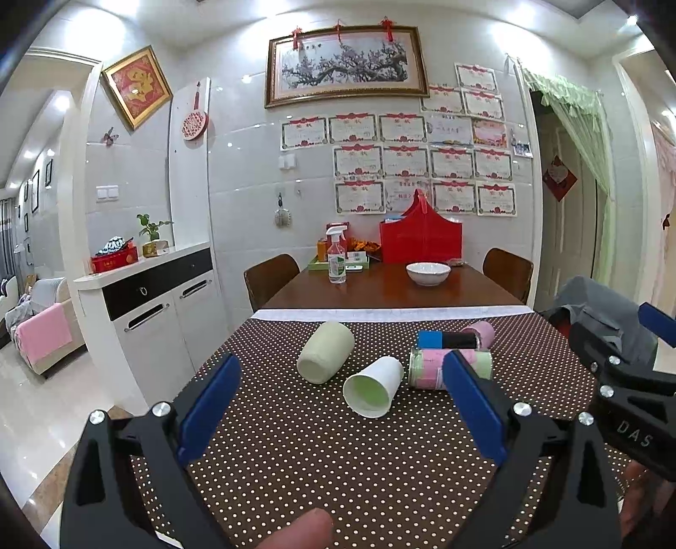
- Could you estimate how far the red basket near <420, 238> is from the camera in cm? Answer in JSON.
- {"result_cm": 121.8}
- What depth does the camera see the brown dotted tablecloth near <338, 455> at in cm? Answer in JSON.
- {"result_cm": 27.5}
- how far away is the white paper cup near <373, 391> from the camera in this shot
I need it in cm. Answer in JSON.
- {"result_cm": 35.1}
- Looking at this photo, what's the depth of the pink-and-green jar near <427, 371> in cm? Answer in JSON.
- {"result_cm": 34.9}
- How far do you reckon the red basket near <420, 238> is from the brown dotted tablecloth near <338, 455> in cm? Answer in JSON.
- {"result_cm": 111.1}
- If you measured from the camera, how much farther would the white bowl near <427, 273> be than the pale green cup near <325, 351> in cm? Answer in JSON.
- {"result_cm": 45.3}
